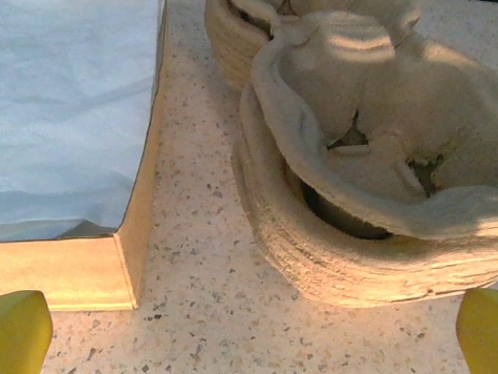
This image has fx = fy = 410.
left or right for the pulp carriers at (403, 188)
right
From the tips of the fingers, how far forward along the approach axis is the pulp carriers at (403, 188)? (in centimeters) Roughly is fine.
8
